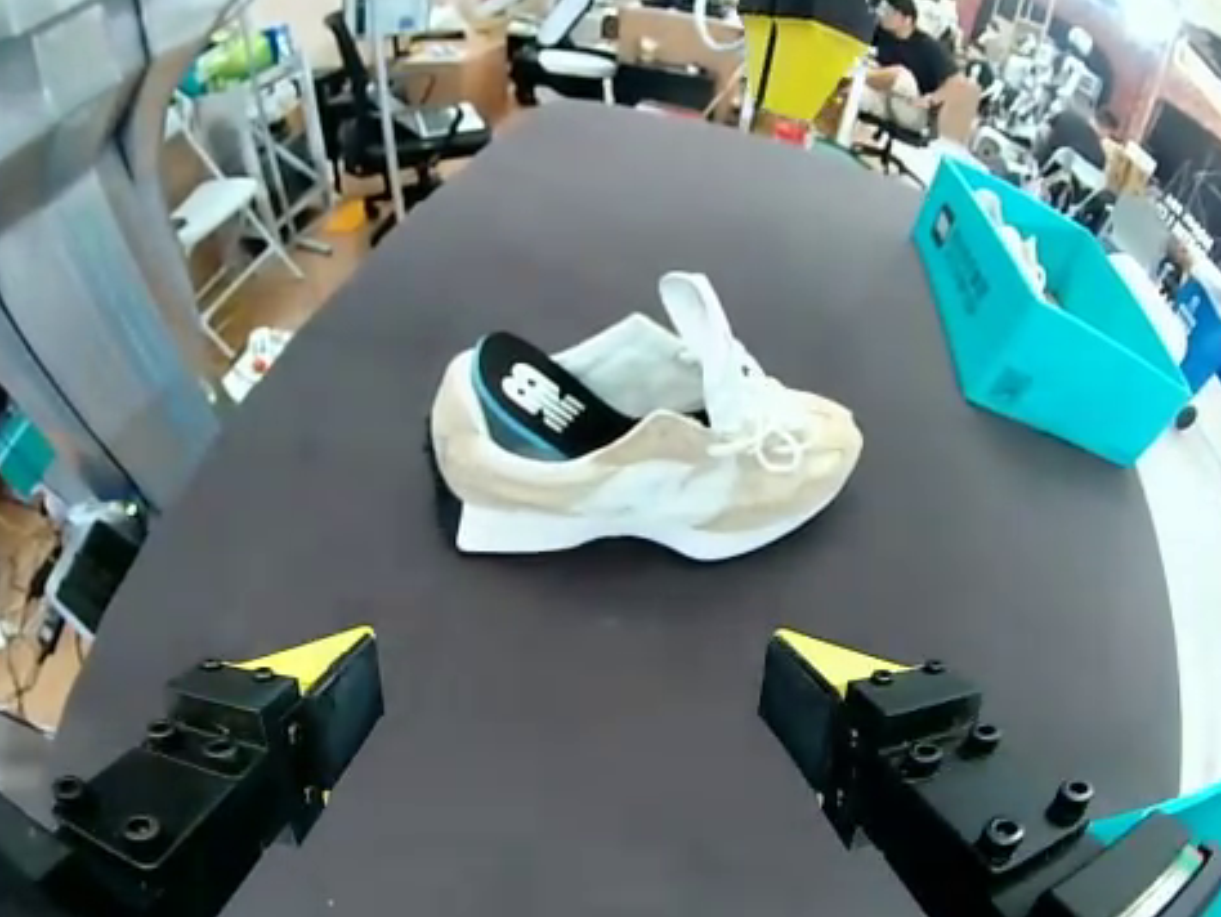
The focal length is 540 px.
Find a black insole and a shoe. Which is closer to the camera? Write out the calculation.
Black insole: at (547, 415), depth ≈ 29.7 cm
Shoe: at (655, 434), depth ≈ 26.9 cm
Comparison: 26.9 < 29.7
Closer: shoe
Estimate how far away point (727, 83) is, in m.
2.14
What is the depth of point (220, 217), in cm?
125.2
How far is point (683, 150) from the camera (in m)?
0.74
